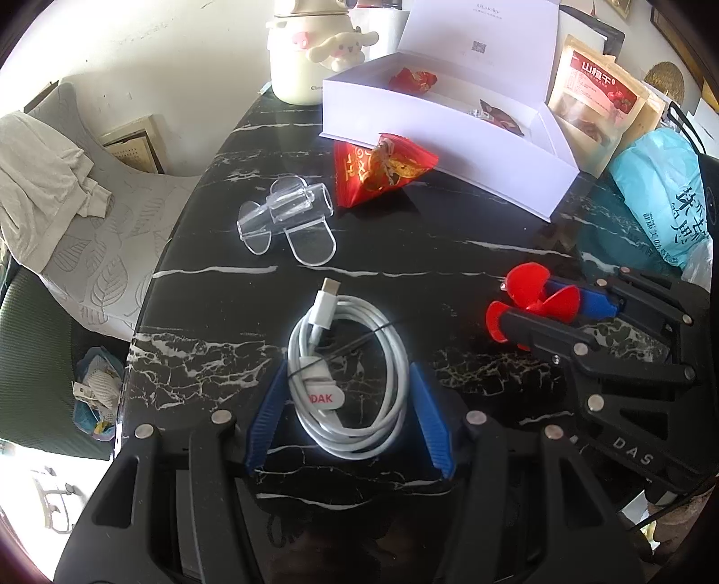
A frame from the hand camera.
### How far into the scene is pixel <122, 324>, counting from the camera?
42.7 cm

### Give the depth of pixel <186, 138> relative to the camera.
61.3 cm

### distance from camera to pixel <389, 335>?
12.8 cm

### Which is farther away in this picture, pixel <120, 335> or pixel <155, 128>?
pixel <155, 128>

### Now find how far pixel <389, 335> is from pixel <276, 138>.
21.7 cm

